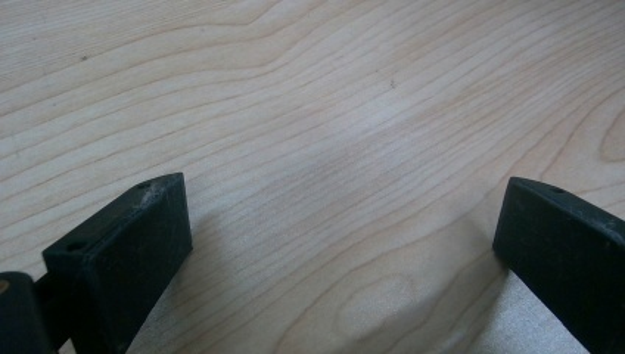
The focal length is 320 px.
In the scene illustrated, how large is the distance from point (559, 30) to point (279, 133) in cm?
12.7

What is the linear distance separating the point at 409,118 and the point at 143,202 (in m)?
0.09

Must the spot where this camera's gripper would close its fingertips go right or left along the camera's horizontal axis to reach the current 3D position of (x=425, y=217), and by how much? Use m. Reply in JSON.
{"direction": "right", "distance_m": 0.024}

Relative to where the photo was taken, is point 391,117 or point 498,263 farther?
point 391,117

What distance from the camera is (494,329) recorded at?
84mm

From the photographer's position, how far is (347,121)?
0.11m

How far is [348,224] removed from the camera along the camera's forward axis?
97mm

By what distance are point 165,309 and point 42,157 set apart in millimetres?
69

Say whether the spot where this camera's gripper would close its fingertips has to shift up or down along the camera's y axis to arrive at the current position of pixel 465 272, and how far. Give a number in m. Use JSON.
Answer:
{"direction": "down", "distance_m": 0.021}

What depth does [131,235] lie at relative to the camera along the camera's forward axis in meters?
0.06

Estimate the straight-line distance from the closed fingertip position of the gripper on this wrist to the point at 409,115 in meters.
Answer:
0.04

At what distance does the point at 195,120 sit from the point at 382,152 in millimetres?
66

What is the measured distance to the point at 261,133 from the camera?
0.11 meters

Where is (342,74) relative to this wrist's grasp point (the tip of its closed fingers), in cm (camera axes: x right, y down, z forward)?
(0.1, -4.6, 1.0)

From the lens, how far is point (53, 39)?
0.13 metres

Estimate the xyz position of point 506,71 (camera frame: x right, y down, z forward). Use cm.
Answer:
(7.6, -4.1, 12.3)

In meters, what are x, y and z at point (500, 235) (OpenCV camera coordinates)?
(0.053, 0.016, 0.089)

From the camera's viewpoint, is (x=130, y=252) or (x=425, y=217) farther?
(x=425, y=217)

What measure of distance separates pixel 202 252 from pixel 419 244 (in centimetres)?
6.4

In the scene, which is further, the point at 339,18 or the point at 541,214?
the point at 339,18

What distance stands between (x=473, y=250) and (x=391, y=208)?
26 mm

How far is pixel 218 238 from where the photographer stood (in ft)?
0.31

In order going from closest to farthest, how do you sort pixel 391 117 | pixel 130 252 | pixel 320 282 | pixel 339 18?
pixel 130 252 → pixel 320 282 → pixel 391 117 → pixel 339 18

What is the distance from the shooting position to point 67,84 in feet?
0.39

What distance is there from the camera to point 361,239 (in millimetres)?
95

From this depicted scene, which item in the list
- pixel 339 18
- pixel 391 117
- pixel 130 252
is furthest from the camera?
pixel 339 18

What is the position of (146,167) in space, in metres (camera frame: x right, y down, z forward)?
(-0.054, -0.003, 0.105)
